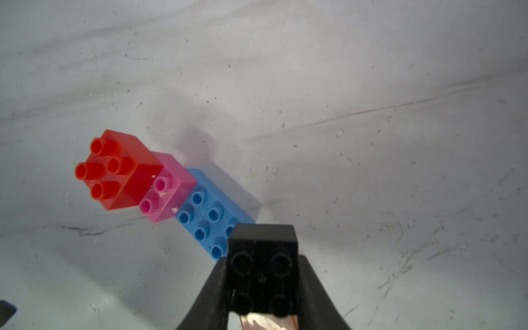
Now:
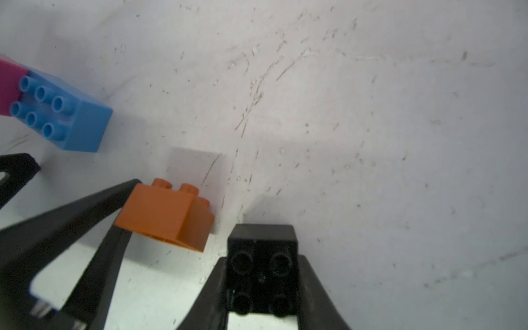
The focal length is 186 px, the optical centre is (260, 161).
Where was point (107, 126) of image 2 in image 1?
hidden
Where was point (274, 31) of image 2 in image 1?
[433, 211]
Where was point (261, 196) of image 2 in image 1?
out of view
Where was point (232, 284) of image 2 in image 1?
on the gripper
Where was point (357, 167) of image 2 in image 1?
out of view
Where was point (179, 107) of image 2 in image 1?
[325, 246]
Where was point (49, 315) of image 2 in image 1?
moved
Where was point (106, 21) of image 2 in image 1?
[260, 138]
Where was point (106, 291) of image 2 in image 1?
moved
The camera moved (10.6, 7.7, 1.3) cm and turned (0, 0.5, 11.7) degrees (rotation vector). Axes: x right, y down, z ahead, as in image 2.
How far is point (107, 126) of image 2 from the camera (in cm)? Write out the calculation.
Match in image 1: hidden, so can't triangulate
Depth: about 12.9 cm
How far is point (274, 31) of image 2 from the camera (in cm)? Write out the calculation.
Match in image 1: (433, 211)
Lens distortion: small, but non-square pixels can throw off triangulation
Depth: about 10.7 cm
